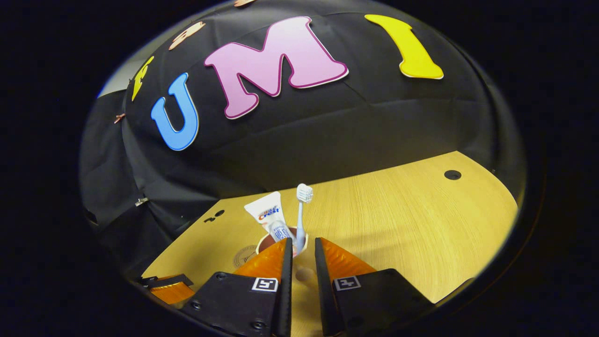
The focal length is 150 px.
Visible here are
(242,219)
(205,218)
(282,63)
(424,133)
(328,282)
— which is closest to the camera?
(328,282)

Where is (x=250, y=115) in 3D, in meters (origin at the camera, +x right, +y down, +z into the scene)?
(-0.140, -0.182, 0.375)

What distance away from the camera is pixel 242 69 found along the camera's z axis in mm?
291

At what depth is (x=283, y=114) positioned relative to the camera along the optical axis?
36.5 cm

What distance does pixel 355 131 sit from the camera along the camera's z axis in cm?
36.4

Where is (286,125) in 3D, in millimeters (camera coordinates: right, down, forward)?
(-37, -145, 383)

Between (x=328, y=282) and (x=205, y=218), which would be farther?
(x=205, y=218)

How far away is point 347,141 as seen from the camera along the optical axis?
38.6cm

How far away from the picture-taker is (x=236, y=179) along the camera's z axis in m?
0.56

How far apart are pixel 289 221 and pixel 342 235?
0.16 metres

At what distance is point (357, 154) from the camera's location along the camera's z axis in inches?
16.06

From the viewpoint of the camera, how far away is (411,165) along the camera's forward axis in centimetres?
36.8

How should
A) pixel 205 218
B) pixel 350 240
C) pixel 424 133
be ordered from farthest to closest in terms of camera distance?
pixel 205 218, pixel 424 133, pixel 350 240

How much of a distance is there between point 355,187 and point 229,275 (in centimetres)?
39.1

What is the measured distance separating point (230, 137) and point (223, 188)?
0.30 m

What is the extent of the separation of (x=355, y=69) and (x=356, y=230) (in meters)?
0.41

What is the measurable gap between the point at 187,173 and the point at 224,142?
0.33 m

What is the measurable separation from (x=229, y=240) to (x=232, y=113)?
41.9cm

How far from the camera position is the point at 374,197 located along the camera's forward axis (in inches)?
12.78

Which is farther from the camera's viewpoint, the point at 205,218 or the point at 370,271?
the point at 205,218

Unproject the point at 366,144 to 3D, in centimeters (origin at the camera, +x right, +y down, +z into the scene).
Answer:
(18.4, -8.8, 38.3)

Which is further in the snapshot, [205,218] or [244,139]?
[205,218]

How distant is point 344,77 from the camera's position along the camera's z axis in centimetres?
27.9
